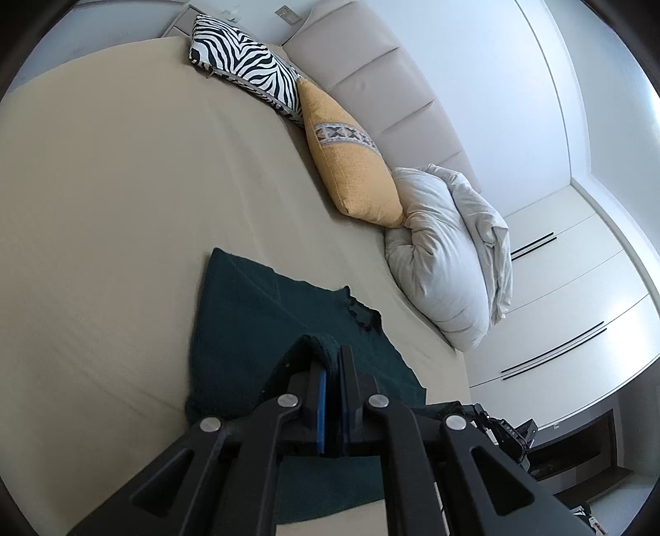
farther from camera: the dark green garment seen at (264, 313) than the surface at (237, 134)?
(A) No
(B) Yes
(A) No
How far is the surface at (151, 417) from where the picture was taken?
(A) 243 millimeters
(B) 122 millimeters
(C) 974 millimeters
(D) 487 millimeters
(B) 122 millimeters
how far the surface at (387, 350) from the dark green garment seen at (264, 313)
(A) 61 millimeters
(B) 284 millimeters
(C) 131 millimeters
(B) 284 millimeters
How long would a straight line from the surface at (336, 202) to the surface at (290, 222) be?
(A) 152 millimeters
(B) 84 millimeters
(A) 152 millimeters
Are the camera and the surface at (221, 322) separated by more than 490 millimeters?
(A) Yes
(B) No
(B) No
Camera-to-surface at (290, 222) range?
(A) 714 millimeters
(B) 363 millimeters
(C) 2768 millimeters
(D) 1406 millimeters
(B) 363 millimeters
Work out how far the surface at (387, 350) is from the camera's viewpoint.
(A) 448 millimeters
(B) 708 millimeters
(A) 448 millimeters
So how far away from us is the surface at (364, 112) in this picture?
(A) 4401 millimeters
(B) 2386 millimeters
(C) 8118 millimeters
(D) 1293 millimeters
(D) 1293 millimeters
